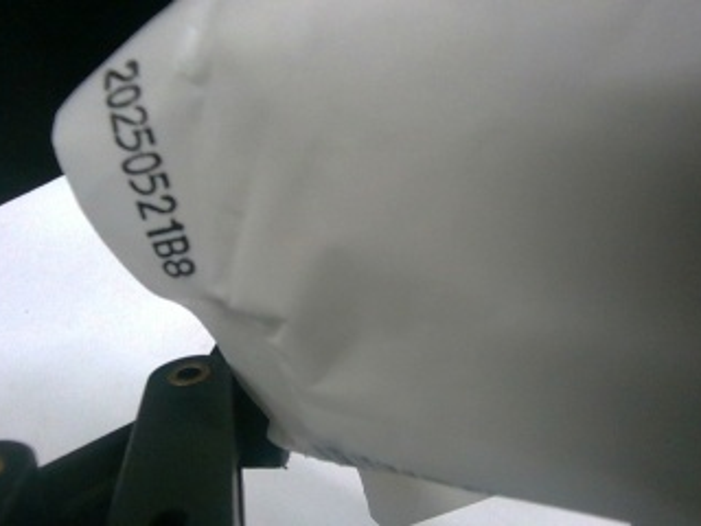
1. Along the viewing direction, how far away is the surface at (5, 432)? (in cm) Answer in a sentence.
It's 19.1 cm away.
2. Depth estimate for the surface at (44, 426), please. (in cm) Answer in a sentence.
I'd estimate 19.2 cm.
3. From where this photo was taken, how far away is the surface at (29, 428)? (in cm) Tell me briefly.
Around 19.2 cm.
